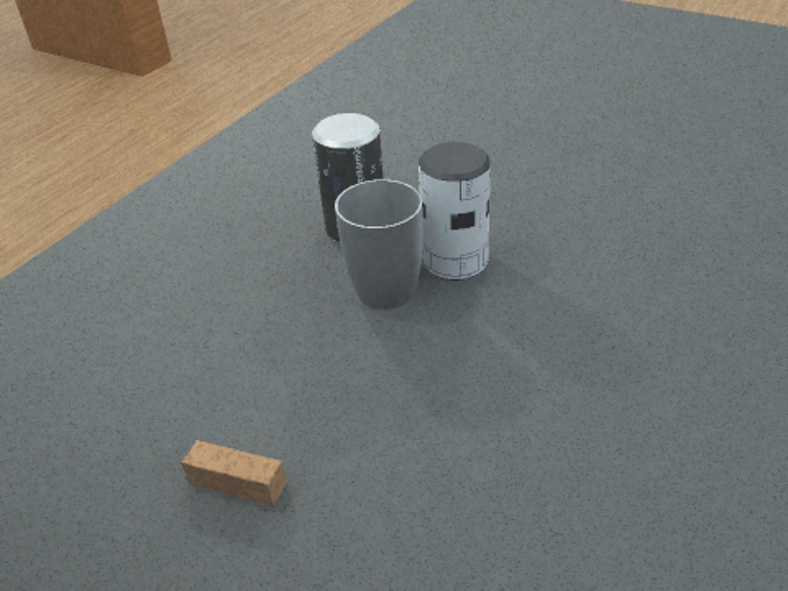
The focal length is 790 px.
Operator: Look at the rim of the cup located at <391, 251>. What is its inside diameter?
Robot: 7.4 cm.
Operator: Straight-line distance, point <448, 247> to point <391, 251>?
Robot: 7.7 cm.
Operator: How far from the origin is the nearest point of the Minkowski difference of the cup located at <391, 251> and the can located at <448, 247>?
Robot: 1.0 cm.
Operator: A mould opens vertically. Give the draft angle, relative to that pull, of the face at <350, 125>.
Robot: 90°.
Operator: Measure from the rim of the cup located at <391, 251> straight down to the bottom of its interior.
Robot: 10.1 cm.
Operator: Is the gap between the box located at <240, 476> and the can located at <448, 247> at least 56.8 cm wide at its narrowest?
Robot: No.
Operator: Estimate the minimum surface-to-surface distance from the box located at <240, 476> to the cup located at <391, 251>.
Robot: 19.7 cm.
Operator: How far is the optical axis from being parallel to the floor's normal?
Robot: 50°.
